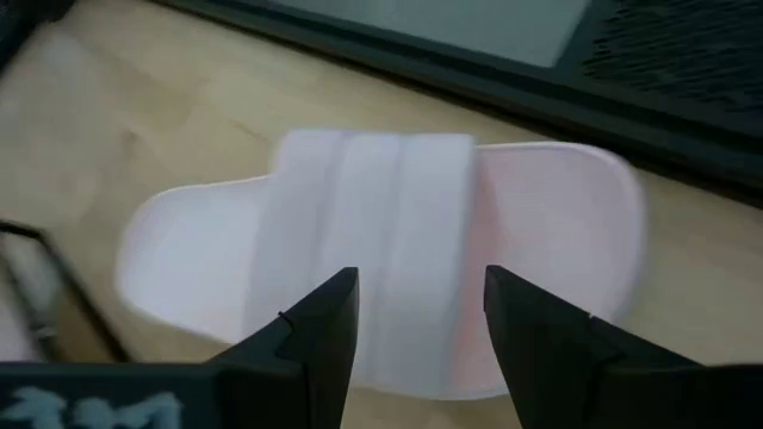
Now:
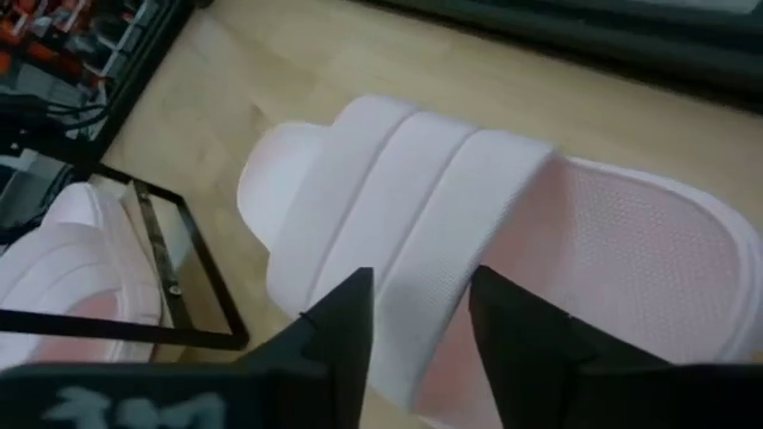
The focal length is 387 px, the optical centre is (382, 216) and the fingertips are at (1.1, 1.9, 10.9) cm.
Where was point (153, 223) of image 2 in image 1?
[9, 266]
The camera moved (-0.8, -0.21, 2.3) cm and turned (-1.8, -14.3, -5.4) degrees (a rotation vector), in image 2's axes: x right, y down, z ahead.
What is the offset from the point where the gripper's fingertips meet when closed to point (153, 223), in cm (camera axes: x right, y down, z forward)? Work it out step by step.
Same point in image 1: (9, 266)
Lens distortion: small
With the camera's turn undone = (9, 266) rotated by (1.8, 14.3, 5.4) degrees = (160, 221)
Parallax in x = 160 - 153 = 7 px, too small to triangulate
Depth by eye ≈ 29.2 cm
Right of the camera ≈ -17.5 cm
Down from the camera ≈ 0.5 cm
From the fingertips = (right, down, depth) - fingertips = (-17.5, 0.5, 29.2) - (1.1, 1.9, 10.9) = (-18.6, -1.4, 18.3) cm
Would the fingertips close on that exact spot? no
